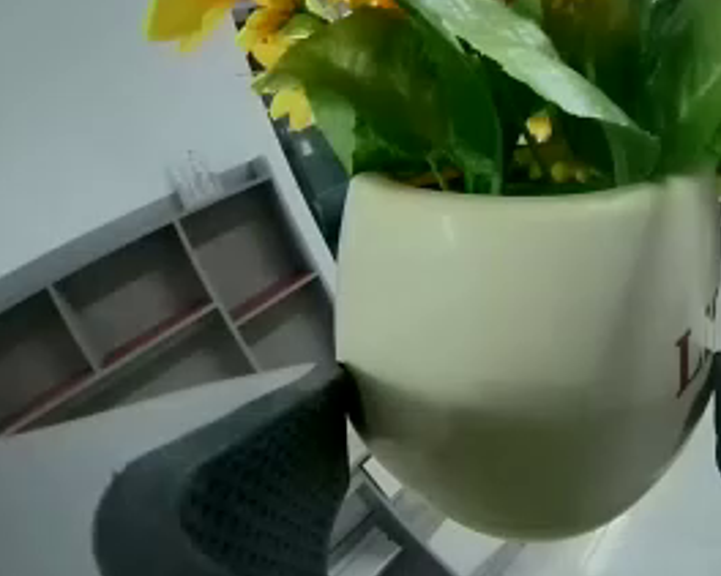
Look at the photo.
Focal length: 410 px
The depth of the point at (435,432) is 79 mm.
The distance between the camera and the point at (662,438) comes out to 67 mm.
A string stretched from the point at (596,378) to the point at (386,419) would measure 42 mm.
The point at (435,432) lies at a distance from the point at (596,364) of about 32 mm.
